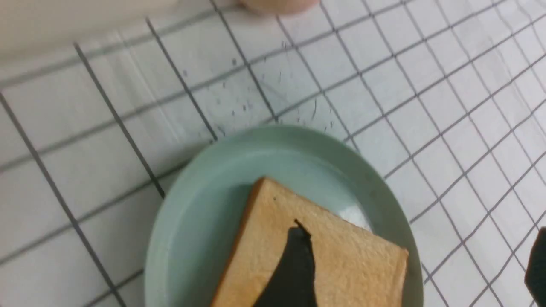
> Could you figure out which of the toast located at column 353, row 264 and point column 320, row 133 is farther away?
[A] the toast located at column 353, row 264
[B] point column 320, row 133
B
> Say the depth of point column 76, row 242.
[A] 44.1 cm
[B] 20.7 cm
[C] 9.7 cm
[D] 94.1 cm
B
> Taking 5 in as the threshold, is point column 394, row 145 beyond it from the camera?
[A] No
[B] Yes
B
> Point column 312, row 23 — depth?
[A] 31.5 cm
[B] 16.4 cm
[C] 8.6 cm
A
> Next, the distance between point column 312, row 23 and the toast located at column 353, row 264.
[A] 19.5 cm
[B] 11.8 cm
A
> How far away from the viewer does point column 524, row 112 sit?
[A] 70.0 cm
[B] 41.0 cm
B
